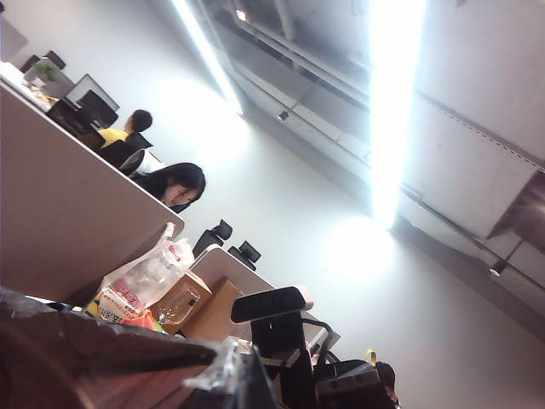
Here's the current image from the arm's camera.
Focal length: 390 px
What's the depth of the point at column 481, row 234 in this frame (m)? 3.94 m
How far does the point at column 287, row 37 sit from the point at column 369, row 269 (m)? 3.16 m
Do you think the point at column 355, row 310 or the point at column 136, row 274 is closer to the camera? The point at column 136, row 274
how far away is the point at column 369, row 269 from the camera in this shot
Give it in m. 5.04 m
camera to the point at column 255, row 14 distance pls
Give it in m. 5.29 m
